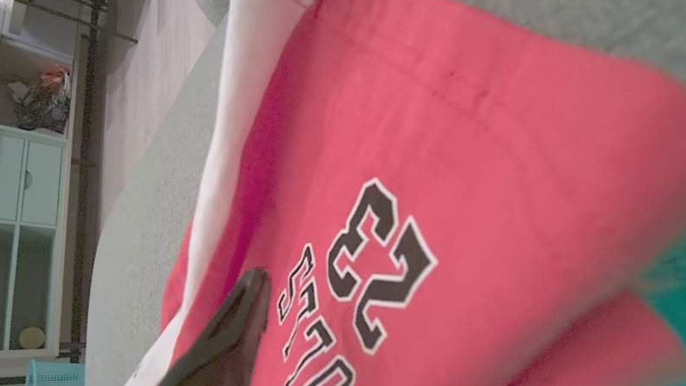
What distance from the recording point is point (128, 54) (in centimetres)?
192.6

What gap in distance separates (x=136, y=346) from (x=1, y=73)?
2478 mm

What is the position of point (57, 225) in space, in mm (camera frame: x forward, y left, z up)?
(1812, 1221, -141)

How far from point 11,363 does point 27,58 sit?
1378 mm

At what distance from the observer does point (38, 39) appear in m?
1.994

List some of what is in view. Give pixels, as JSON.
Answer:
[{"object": "printed lettering", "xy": [365, 327]}]

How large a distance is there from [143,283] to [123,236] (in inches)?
3.42

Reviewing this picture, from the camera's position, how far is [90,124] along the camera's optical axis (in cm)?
234.7

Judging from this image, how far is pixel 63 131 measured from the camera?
2.025m

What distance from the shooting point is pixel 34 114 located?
207.4 centimetres

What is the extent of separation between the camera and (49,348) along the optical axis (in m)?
1.721

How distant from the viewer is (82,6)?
2.198 m

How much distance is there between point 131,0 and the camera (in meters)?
2.006

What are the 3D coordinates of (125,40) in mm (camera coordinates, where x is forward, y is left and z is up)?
(1997, 1005, 706)
